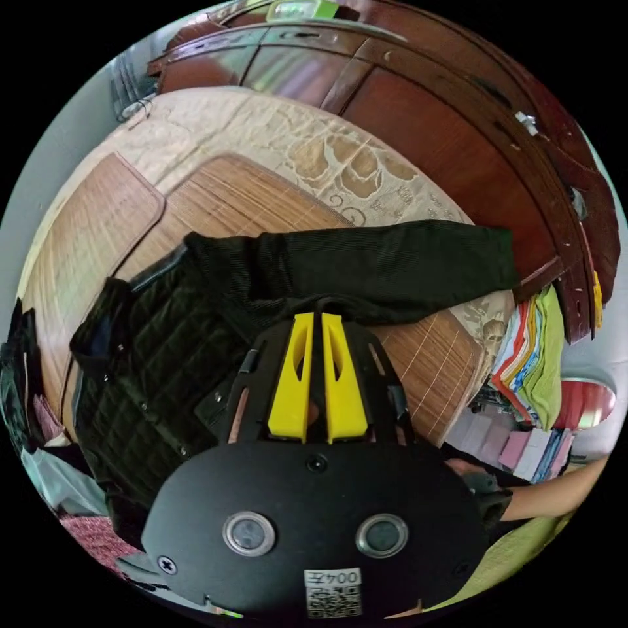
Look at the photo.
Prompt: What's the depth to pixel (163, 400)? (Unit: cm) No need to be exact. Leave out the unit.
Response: 15

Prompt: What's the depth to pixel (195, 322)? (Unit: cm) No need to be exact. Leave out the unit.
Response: 17

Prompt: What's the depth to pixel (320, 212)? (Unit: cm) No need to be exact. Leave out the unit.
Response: 23

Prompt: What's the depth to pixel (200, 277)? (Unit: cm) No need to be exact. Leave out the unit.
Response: 18

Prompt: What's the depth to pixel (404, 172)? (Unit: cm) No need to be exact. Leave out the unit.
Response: 20

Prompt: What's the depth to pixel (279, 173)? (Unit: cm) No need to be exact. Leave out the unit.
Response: 23

